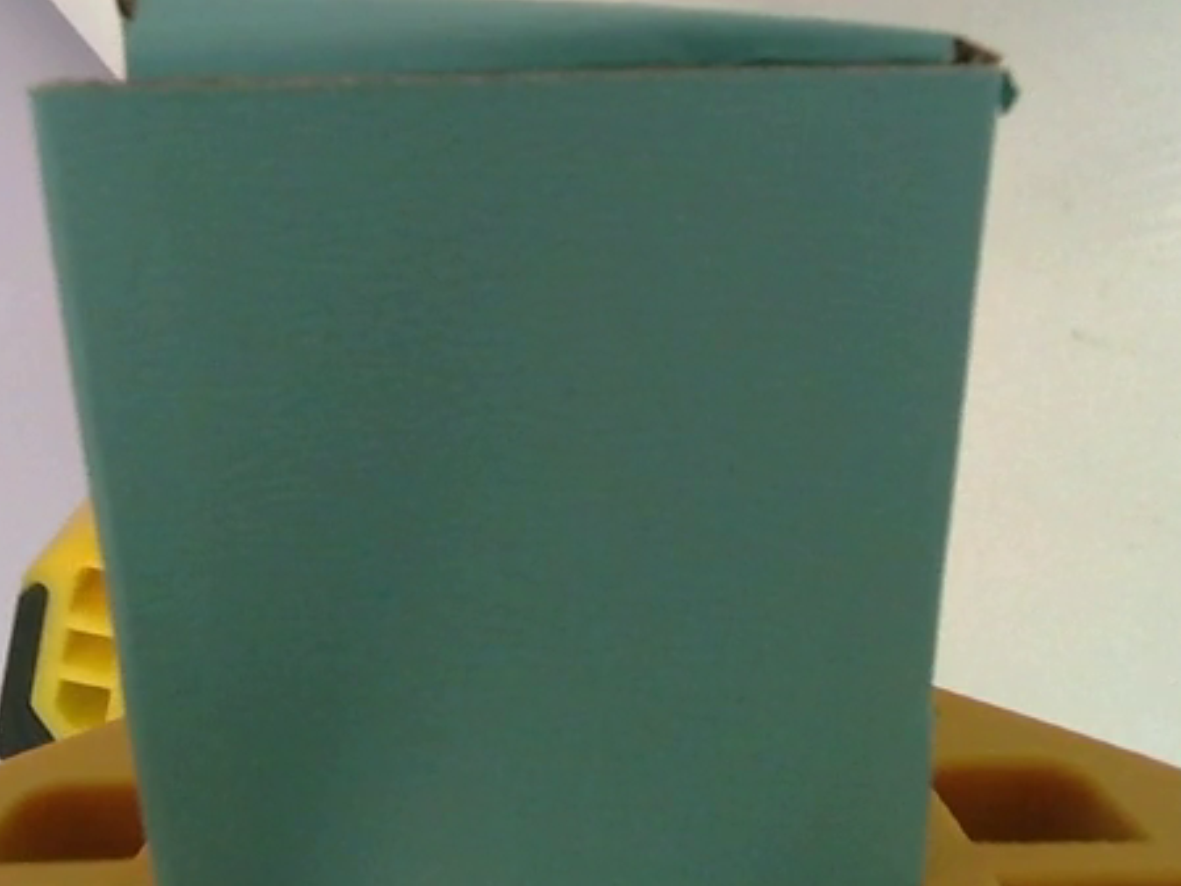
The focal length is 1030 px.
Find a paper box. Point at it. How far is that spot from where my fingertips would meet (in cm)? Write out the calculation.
Where the fingertips would meet: pixel (563, 717), depth ≈ 9.4 cm
Paper box: pixel (522, 487), depth ≈ 5.2 cm
Ahead = object depth - fingertip depth = 5.2 - 9.4 = -4.2 cm
Right of the fingertips ≈ -0.3 cm
Down from the fingertips ≈ -2.8 cm
Straight-line distance = sqrt(ahead^2 + right^2 + down^2) = sqrt((-4.2)^2 + (-0.3)^2 + (-2.8)^2) = 5.1 cm
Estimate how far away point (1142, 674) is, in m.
0.320
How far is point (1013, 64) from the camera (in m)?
0.212
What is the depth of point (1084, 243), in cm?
22.9
